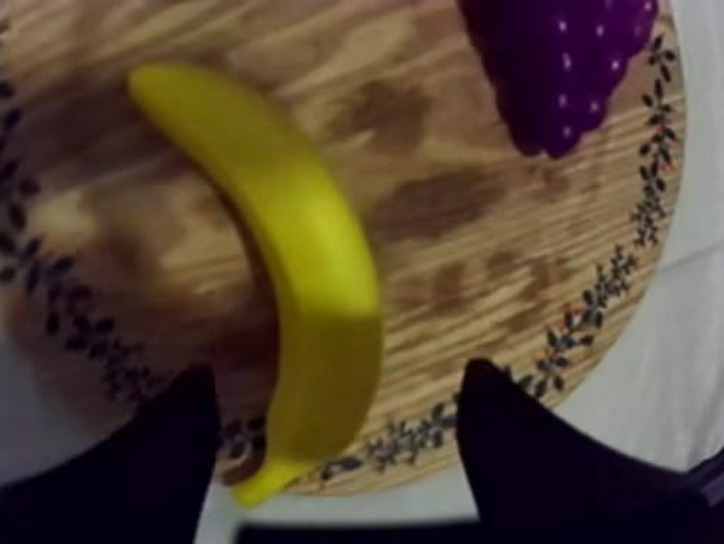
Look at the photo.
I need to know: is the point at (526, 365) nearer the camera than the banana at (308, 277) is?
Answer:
no
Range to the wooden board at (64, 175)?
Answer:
~0.17 m
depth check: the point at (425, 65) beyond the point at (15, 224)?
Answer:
yes
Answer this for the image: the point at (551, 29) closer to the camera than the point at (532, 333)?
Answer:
yes
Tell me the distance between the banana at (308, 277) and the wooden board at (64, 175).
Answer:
~0.09 m
